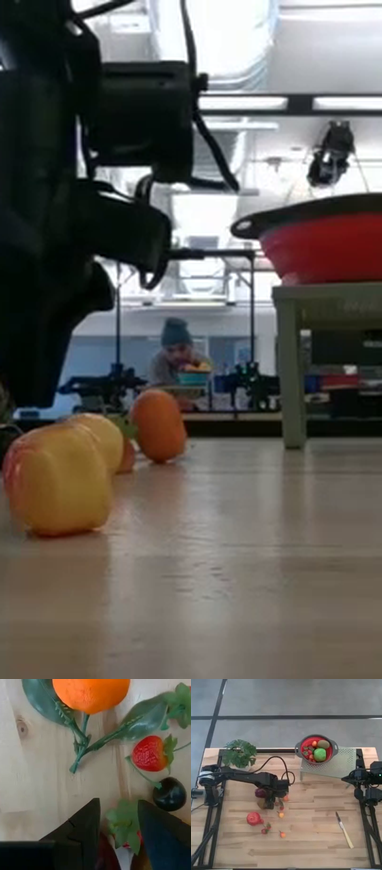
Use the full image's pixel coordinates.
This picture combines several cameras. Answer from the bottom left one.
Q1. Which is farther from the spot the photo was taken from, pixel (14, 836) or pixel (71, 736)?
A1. pixel (14, 836)

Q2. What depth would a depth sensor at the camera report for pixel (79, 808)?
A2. 6 inches

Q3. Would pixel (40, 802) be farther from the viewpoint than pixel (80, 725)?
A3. yep

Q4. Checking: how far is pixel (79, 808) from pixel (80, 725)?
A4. 3 inches

